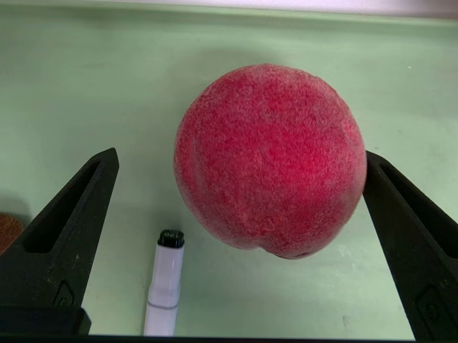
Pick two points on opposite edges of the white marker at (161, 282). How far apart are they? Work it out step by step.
True size: about 1.4 cm
Endpoints: (151, 281), (179, 285)
Apparent size = sqrt((179 - 151)^2 + (285 - 281)^2) = 28 px
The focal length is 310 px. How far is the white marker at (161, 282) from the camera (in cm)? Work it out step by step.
Depth = focal length * true size / apparent size = 310 * 1.4 / 28 = 15.5 cm
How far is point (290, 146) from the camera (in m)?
0.09
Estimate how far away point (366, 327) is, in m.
0.17
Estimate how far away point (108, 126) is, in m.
0.16
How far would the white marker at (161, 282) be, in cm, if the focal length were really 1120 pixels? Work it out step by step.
Depth = focal length * true size / apparent size = 1120 * 1.4 / 28 = 56.0 cm
